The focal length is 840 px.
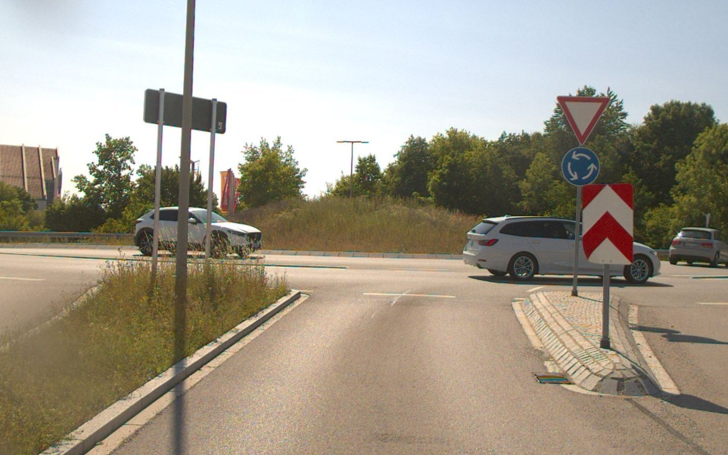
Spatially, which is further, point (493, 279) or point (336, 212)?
point (336, 212)

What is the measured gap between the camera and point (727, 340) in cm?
1027

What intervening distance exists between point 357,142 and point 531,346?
2240 inches

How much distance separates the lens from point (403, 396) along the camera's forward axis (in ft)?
22.4

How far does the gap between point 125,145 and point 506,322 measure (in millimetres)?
66885

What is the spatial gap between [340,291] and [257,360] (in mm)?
6705

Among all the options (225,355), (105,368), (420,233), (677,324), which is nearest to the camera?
(105,368)

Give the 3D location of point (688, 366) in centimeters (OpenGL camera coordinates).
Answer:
(320, -130, -840)

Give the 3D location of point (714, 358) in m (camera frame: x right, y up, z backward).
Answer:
(3.69, -1.31, -8.98)

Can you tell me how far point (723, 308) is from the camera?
1407cm

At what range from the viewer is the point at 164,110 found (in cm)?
1306

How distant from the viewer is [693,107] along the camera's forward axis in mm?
77164

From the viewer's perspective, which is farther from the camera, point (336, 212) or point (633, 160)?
point (633, 160)

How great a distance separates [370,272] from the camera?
20117mm

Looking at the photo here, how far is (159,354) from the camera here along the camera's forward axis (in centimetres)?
768

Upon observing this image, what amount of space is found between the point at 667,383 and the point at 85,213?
66315 millimetres

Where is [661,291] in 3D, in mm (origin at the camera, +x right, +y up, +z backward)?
(6004, -1235, -17183)

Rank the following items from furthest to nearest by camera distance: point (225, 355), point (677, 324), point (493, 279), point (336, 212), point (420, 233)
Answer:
point (336, 212) → point (420, 233) → point (493, 279) → point (677, 324) → point (225, 355)

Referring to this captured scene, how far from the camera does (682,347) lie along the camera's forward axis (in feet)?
31.5

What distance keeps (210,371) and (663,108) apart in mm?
77565

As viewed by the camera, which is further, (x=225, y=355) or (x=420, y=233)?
(x=420, y=233)

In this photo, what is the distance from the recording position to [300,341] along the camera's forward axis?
939 cm

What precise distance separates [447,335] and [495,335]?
581 mm
